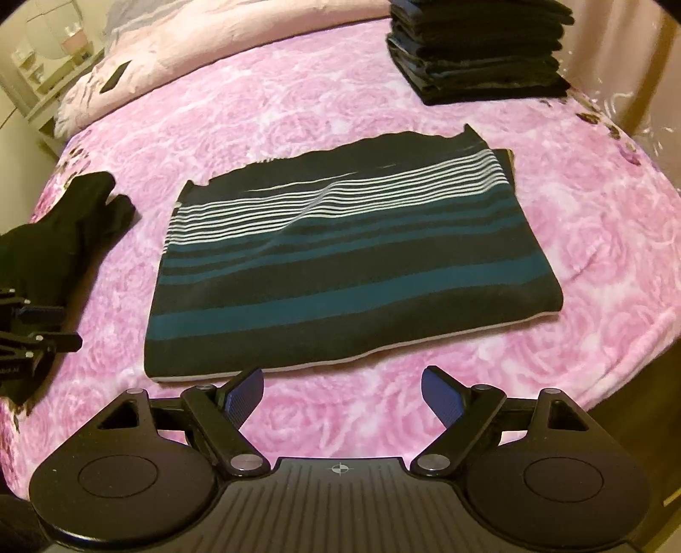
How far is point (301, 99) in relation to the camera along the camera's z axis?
1.768 feet

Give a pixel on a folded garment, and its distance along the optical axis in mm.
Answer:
(336, 255), 341 mm

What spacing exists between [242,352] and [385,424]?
161 mm

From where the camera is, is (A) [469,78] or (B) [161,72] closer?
(A) [469,78]

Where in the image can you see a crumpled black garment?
(64, 225)

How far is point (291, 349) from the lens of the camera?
308 mm

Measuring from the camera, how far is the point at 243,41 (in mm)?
695

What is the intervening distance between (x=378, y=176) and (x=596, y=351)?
34.1 cm

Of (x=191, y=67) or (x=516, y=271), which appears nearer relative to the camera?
(x=516, y=271)

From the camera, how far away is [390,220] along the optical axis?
0.350m

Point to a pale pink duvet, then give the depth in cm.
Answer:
(212, 38), 66.7 cm

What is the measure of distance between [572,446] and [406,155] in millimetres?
418

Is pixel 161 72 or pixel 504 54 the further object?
pixel 161 72

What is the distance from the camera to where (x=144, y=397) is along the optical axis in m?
0.078

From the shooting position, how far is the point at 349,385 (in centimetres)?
29.4

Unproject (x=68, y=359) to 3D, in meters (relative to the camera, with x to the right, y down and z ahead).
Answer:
(-0.436, 0.099, 0.371)

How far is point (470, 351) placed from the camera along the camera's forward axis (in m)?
0.285

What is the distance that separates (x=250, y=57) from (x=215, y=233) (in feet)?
2.197

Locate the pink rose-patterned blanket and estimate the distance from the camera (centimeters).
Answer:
(297, 106), 52.8 centimeters

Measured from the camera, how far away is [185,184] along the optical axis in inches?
18.93

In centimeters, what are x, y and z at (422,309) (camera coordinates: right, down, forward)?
(8.2, 1.1, 29.5)
